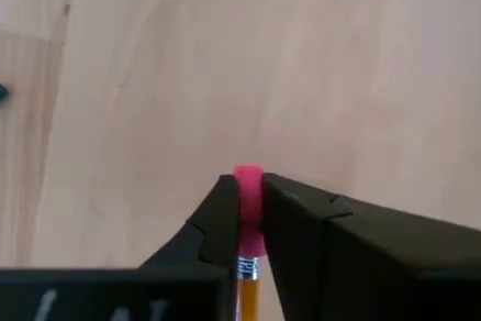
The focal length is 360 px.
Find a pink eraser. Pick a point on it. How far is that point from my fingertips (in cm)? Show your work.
Where the fingertips would meet: at (242, 191), depth ≈ 10.9 cm
Pink eraser: at (248, 174), depth ≈ 10.3 cm
Forward = object depth − fingertip depth = 10.3 − 10.9 = -0.6 cm
Right of the fingertips ≈ 0.1 cm
Down from the fingertips ≈ -0.6 cm
Straight-line distance = √(forward² + right² + down²) = √((-0.6)² + 0.1² + (-0.6)²) = 0.9 cm
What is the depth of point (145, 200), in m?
0.167
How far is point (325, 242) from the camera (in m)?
0.062
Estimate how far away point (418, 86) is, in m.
0.158
